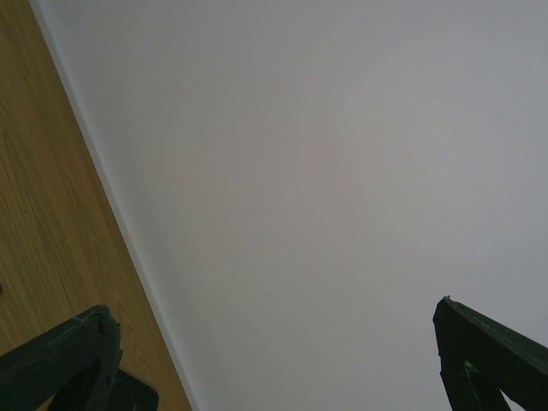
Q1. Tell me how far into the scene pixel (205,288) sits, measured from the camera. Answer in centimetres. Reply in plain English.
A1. Looking through the camera, pixel (205,288) is about 55.1 cm away.

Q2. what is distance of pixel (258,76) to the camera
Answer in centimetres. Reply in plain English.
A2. Along the camera's viewing axis, pixel (258,76) is 48.0 cm out.

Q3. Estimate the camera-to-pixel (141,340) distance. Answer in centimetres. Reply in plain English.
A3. Seen from the camera, pixel (141,340) lies at a depth of 50.3 cm.

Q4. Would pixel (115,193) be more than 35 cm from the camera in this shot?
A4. Yep

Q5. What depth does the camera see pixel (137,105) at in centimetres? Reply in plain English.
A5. The distance from the camera to pixel (137,105) is 53.4 cm.

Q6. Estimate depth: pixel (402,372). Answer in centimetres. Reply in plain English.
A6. In this image, the depth of pixel (402,372) is roughly 49.4 cm.

